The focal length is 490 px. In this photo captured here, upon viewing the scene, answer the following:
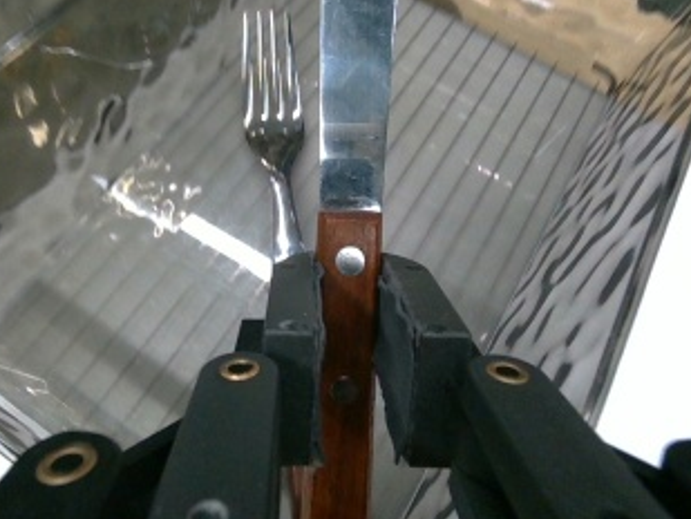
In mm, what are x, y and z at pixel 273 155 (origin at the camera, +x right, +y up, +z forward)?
(-29, 41, 192)

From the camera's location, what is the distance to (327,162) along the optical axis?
3.24 inches

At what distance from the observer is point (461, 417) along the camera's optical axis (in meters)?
0.07

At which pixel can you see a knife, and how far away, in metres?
(356, 124), 0.081 metres

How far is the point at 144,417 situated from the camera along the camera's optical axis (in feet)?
0.50

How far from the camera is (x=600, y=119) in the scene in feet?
0.73

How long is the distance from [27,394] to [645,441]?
0.21m

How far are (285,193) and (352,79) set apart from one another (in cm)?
11.0

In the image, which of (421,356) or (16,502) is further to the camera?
(421,356)

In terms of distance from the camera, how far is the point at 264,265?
17.6cm

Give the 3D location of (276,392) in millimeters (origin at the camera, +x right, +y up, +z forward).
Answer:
(-9, -17, 62)

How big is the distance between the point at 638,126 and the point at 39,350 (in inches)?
8.40

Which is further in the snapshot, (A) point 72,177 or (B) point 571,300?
(A) point 72,177

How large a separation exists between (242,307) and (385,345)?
96 millimetres

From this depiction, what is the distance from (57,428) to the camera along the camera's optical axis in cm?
14.8

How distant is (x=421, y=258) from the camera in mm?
187

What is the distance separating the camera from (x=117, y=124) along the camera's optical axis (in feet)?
0.54

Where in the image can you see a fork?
(276,112)

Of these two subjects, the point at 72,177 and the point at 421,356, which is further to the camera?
the point at 72,177
